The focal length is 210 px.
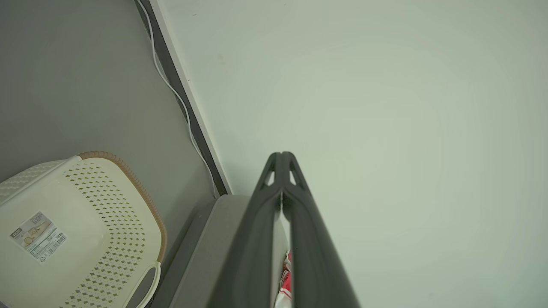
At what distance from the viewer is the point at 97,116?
0.445m

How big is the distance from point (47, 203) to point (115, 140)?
0.184 m

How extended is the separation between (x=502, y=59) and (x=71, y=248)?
100.2 centimetres

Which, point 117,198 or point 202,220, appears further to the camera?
point 202,220

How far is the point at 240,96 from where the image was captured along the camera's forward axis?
2.127 ft

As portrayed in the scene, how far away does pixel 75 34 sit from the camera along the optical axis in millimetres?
399

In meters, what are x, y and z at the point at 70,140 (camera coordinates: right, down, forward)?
(-0.402, -0.017, 0.393)

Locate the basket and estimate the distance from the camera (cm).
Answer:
[77,214], 39.0 cm

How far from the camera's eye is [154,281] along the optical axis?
0.393 m

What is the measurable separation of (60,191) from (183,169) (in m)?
0.370

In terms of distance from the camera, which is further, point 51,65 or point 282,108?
point 282,108

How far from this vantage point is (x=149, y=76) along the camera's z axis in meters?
0.588

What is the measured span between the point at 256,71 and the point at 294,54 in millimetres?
118

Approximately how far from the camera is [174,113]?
27.00 inches

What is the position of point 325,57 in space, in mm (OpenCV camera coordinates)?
(135, -241, 546)

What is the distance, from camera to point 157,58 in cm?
60.8

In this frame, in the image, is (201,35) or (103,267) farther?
(201,35)

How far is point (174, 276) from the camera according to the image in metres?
0.554
